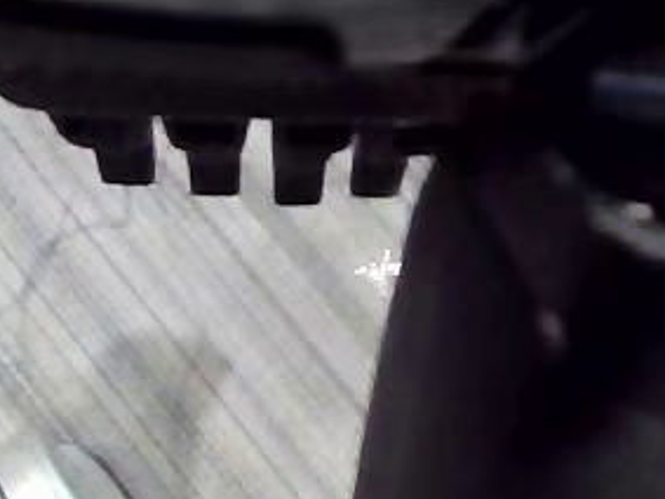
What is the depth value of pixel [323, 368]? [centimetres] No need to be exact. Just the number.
65
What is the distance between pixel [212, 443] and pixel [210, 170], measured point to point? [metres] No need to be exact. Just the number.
0.51
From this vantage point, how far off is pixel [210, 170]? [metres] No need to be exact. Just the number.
0.11
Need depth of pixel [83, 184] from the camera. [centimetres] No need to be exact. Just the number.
59
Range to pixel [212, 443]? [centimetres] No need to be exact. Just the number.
59
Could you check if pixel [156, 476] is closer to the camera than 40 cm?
no
